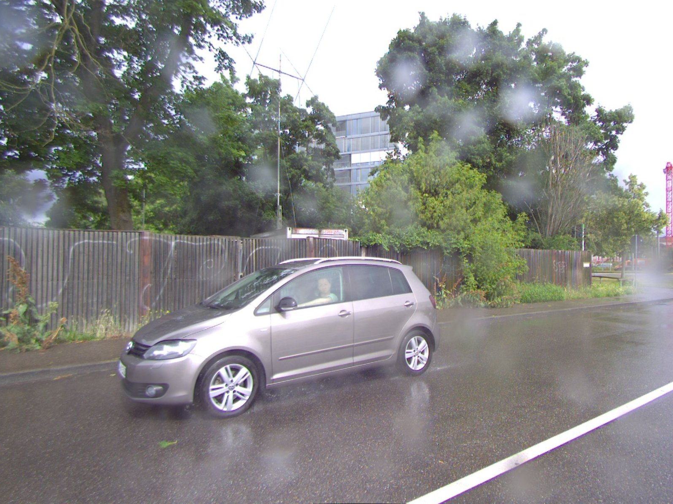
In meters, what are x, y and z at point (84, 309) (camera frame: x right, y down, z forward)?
(-4.93, 1.09, 8.44)

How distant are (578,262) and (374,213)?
9811 millimetres

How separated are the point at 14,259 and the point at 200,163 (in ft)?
71.0

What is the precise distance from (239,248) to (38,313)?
157 inches

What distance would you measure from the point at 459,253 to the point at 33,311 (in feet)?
38.2

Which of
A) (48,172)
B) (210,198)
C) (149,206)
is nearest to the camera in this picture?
(48,172)

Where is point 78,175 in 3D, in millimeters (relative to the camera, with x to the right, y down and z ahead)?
(-10924, -3136, 18361)

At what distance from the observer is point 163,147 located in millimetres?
15202

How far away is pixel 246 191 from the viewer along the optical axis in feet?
88.5

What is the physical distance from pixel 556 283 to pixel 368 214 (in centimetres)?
835

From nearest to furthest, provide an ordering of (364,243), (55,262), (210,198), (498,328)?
(55,262) → (364,243) → (498,328) → (210,198)

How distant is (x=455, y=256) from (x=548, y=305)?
3.34 metres

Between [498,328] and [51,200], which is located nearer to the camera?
[498,328]

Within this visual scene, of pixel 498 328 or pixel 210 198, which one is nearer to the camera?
pixel 498 328

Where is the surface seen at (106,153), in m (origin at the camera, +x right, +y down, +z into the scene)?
(-8.76, -3.60, 16.42)

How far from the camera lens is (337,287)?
492 cm

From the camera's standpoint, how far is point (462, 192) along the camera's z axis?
17383mm

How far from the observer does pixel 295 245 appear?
10.8 m

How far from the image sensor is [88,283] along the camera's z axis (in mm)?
8449

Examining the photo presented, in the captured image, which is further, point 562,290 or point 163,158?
point 562,290

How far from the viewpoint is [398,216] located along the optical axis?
17348mm

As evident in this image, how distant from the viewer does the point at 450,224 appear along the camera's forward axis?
666 inches

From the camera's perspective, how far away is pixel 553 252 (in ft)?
58.5
